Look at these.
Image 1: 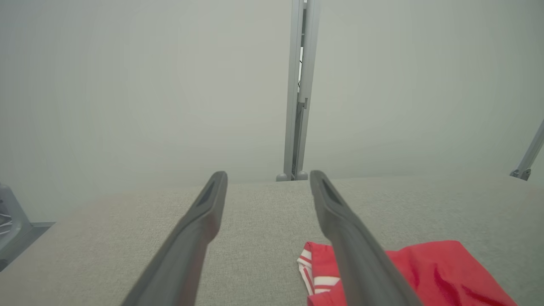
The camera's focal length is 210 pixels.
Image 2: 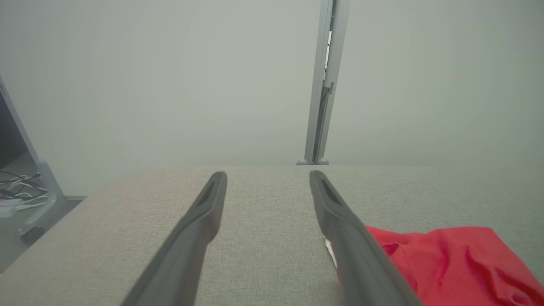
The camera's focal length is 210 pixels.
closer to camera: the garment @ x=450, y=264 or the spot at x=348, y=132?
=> the garment @ x=450, y=264
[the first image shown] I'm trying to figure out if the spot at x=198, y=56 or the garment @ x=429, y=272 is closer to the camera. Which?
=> the garment @ x=429, y=272
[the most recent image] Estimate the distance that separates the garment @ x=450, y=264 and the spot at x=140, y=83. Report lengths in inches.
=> 31.9 in
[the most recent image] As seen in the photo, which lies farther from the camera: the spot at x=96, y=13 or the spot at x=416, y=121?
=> the spot at x=416, y=121
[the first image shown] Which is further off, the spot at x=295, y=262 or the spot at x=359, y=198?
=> the spot at x=359, y=198
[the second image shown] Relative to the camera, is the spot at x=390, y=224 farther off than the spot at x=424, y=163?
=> no
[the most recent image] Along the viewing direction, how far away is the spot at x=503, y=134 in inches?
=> 28.2 in
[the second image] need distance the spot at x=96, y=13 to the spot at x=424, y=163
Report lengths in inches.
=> 46.2 in
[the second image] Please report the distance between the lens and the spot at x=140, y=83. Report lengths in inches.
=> 25.1 in
